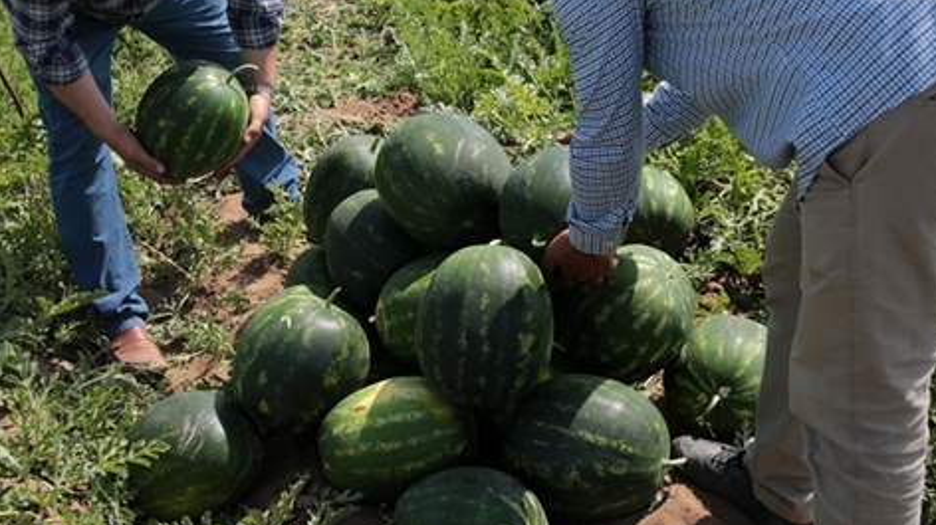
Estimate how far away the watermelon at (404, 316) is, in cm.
334.6
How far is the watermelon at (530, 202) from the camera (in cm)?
328.5
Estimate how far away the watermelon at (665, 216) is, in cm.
368.8
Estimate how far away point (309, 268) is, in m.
3.812
